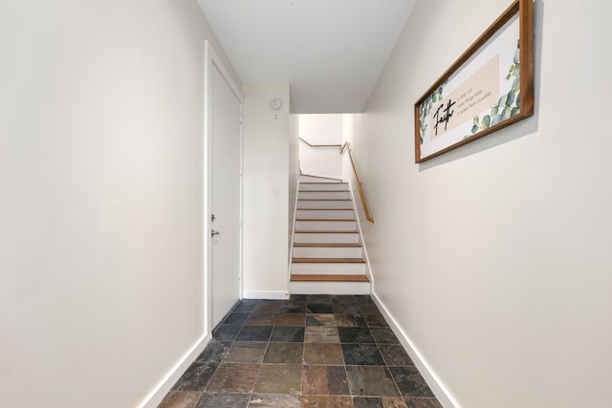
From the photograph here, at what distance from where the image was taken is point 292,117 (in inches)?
135

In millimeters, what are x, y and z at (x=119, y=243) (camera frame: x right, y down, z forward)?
(-768, 161, 1038)

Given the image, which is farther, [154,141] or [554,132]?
[154,141]

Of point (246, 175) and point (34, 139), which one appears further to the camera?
point (246, 175)

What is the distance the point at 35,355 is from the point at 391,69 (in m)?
2.70

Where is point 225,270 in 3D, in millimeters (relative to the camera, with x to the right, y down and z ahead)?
(-733, 607, 2291)

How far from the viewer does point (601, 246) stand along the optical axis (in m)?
0.61

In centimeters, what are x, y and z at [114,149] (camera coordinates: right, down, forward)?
(-76, -22, 101)

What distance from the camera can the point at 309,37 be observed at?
78.6 inches

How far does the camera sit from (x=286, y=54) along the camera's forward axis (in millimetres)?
2238

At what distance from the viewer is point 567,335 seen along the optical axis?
69 centimetres

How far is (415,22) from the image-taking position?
1.69m

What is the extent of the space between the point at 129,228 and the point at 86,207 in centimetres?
23

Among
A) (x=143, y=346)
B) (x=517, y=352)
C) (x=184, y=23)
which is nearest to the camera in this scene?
(x=517, y=352)

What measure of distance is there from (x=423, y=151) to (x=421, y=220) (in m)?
0.43

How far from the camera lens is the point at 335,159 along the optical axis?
624 cm

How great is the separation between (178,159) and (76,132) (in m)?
0.64

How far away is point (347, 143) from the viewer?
5000 mm

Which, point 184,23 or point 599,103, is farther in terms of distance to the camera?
point 184,23

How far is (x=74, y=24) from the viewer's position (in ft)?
2.73

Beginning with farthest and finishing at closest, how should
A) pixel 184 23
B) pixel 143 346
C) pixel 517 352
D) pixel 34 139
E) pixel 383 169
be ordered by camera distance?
pixel 383 169 → pixel 184 23 → pixel 143 346 → pixel 517 352 → pixel 34 139

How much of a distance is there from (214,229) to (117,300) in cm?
103

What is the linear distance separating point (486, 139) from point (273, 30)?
1699mm
